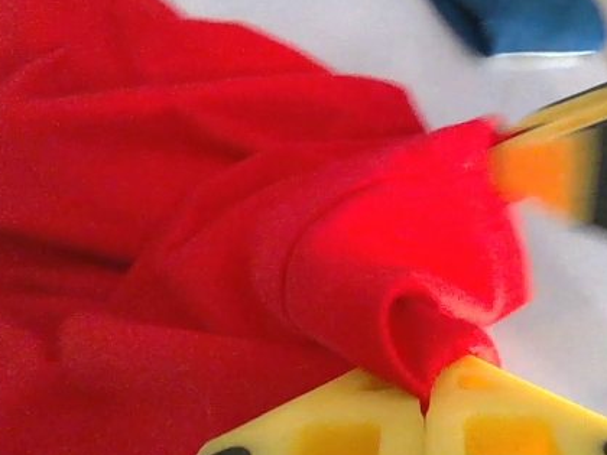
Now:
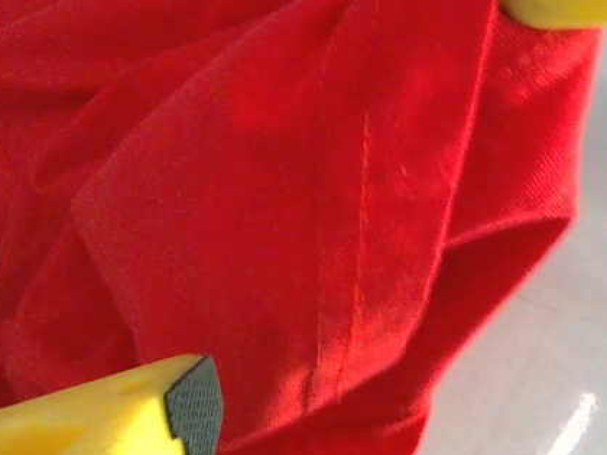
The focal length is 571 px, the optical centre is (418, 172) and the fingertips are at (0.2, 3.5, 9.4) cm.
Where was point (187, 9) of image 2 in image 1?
[321, 116]
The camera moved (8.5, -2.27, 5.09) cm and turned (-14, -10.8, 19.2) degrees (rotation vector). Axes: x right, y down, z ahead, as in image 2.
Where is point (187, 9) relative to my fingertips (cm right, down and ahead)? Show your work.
Same point in image 1: (321, 116)
Lens distortion: small
Corrected for the turn = (321, 116) rotated by (14, 10.8, -19.2) degrees = (389, -8)
Disparity in x = 389 − 187 = 202 px
Pixels from centre = 389 − 418 = -29 px
Depth = (focal length × move right − pixels from centre × move ahead) / disparity = (571 × 8.5 − (-29) × 5.09) / 202 = (4853.5 − (-147.61)) / 202 = 5001.11 / 202 = 24.8 cm
Right of the camera = (x − centre x) × depth / focal length = (187 − 418) × 24.8 / 571 = -10.0 cm
Down from the camera = (y − centre y) × depth / focal length = (9 − 172) × 24.8 / 571 = -7.1 cm
Offset = (right, down, depth) − fingertips = (-10.0, -7.1, 24.8) − (0.2, 3.5, 9.4) = (-10.2, -10.6, 15.4) cm
Between the fingers? no
